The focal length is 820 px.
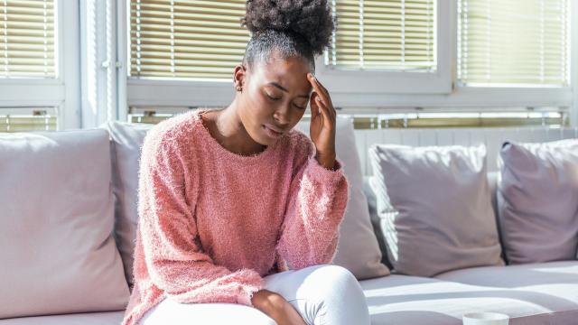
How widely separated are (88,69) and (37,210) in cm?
72

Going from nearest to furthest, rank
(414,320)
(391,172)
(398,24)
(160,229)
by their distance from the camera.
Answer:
1. (160,229)
2. (414,320)
3. (391,172)
4. (398,24)

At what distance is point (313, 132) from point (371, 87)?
1.44 metres

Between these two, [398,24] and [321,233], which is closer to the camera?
[321,233]

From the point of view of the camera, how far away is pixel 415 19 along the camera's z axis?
3.31 metres

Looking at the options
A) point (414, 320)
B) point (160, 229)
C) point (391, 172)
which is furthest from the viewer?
point (391, 172)

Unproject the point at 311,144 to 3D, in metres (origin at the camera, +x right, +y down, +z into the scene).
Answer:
(0.05, -0.04, 1.90)

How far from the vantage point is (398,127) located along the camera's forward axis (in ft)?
10.8

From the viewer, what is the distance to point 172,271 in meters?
1.62

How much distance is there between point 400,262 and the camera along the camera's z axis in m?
2.62

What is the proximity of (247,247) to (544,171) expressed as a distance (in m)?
1.53

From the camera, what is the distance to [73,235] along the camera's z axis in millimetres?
2082

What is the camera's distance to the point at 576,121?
3668mm

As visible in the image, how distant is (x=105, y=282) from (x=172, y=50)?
1.00 m

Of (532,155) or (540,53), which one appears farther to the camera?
(540,53)

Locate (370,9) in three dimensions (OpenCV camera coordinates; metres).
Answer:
(0.32, -0.60, 3.21)

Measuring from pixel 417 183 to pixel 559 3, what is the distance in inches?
57.8

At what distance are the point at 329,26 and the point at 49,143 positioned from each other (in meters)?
0.84

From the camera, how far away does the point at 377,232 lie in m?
2.72

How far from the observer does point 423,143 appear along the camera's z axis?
3.16 meters

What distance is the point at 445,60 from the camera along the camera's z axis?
11.0 feet

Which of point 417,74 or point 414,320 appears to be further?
point 417,74

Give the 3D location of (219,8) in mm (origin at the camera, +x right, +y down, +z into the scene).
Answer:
(-243, -541, 2879)
